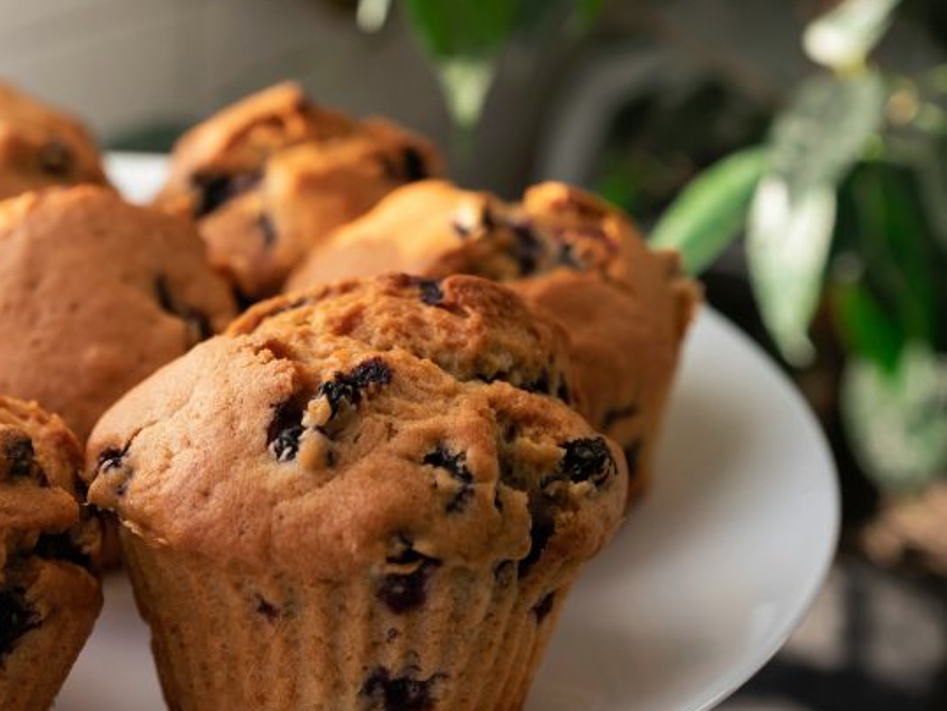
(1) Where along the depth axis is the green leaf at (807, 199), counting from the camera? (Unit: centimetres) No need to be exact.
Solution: 51
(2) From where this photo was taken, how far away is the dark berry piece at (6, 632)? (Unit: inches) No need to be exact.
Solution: 13
